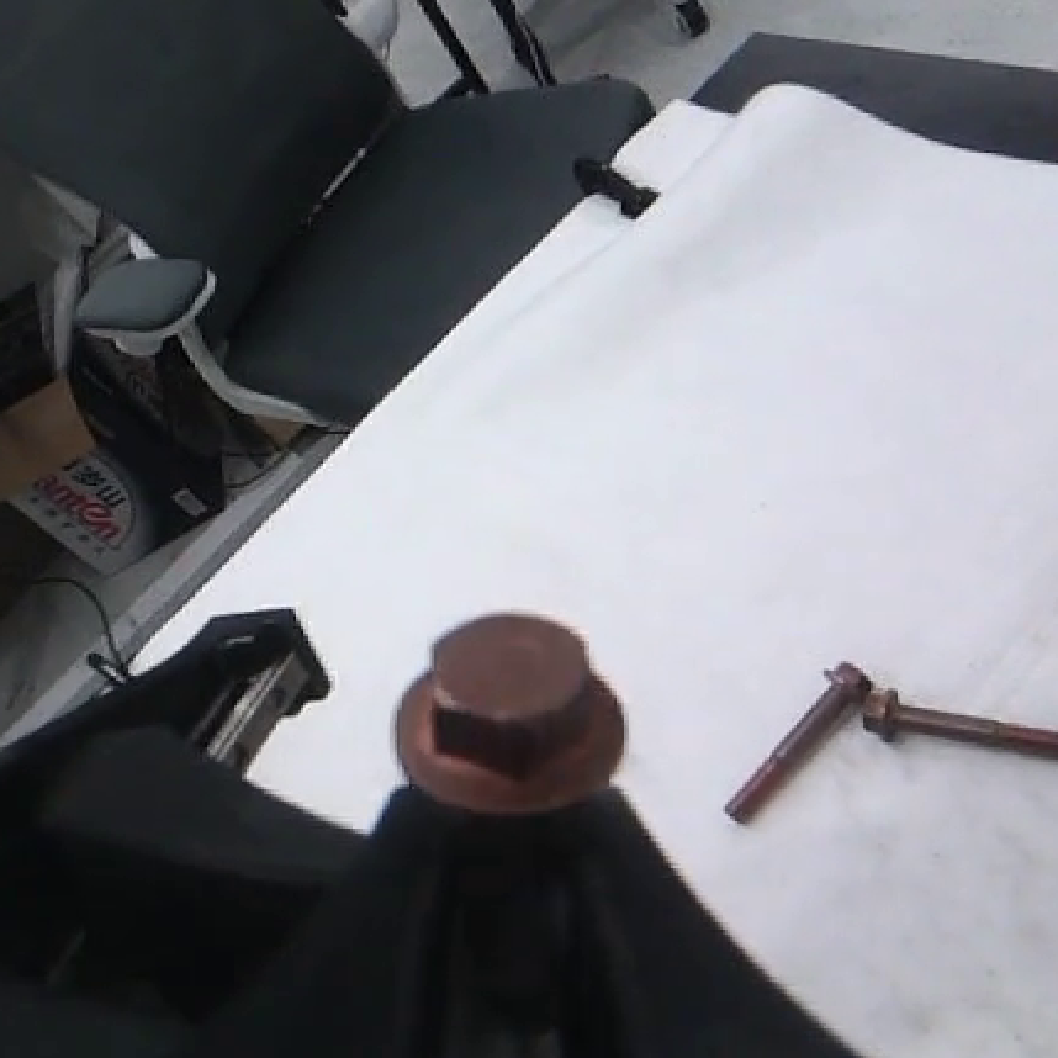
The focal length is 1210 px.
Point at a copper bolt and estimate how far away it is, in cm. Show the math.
Position in the image: (847, 684)
Endpoints: (741, 822), (857, 669)
Apparent span = √((857 − 741)² + (822 − 669)²) = 192 px
Actual span ≈ 7.2 cm
Depth = focal length × actual span / apparent span = 1210 × 7.2 / 192 = 45.4 cm
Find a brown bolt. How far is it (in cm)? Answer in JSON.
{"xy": [886, 716], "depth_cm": 43.4}
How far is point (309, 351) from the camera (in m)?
1.424
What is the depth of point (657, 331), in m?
0.643
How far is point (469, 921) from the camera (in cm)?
10.6
